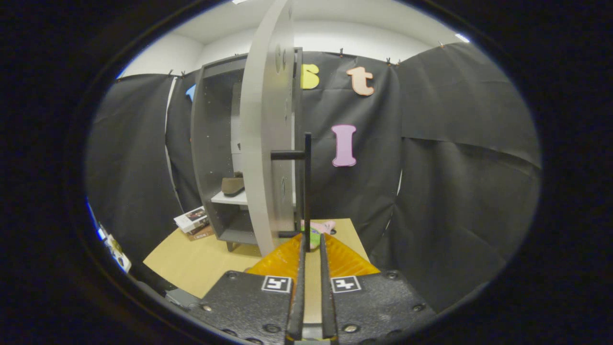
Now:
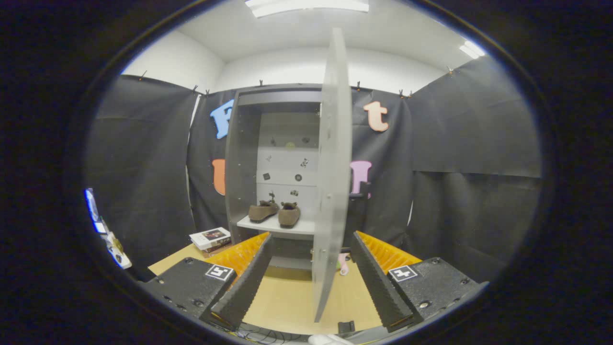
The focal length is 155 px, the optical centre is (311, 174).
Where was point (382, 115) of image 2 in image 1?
[367, 80]
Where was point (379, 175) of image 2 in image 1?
[364, 140]
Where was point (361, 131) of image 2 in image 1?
[344, 95]
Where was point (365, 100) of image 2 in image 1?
[348, 65]
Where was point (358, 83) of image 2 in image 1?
[341, 50]
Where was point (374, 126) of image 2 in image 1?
[358, 90]
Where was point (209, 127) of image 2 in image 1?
[185, 106]
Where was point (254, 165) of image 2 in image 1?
[227, 135]
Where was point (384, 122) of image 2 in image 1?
[370, 87]
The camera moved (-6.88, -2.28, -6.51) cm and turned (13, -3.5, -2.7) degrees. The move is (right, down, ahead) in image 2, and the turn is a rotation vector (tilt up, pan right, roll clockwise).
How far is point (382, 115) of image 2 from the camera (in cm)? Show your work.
In image 1: (367, 80)
Lens distortion: too large to triangulate
Estimated depth ≈ 104.4 cm
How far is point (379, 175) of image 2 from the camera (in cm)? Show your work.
In image 1: (364, 140)
Lens distortion: too large to triangulate
Estimated depth ≈ 106.1 cm
